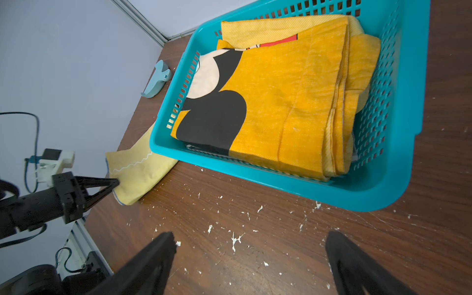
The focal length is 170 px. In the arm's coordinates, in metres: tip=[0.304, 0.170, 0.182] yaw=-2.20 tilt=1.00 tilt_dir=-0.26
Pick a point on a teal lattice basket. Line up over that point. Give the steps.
Teal lattice basket: pixel (281, 178)
Where the gripper would land: (301, 236)
Error right in the picture ≈ 0.009 m (measured parallel to the ground, though from here the point appears left of the landing spot)
Error up in the picture ≈ 0.050 m
Picture right, in the arm's axes = (cos(yaw), sin(yaw)) = (cos(-2.20), sin(-2.20)) = (-0.589, -0.808)
Picture up, in the arm's axes = (-sin(yaw), cos(yaw)) = (0.808, -0.589)
Move = error right × picture right + error up × picture up = 0.009 × (-0.589, -0.808) + 0.050 × (0.808, -0.589) = (0.035, -0.037) m
Target = tip + move = (0.304, 0.170) + (0.035, -0.037) = (0.339, 0.133) m
Length of the move = √(0.035² + (-0.037)²) = 0.051 m
Lined up before moving (within 0.02 m)? 0.051 ≥ 0.02, so no
